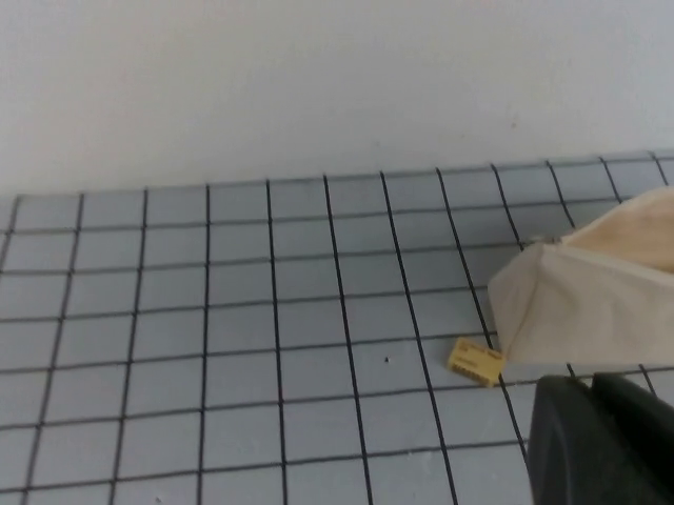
**Question:** Between pixel (21, 166) and the eraser, which is further from where the shot was taken?
**Answer:** pixel (21, 166)

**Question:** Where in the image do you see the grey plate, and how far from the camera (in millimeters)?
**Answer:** Not in view.

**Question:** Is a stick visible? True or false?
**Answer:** False.

